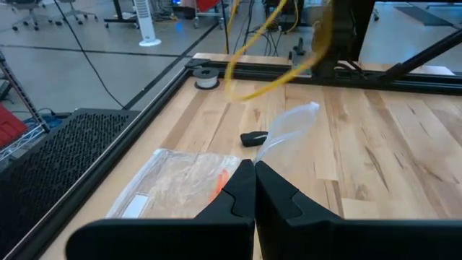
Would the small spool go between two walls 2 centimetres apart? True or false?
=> false
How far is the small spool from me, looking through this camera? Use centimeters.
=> 59.9
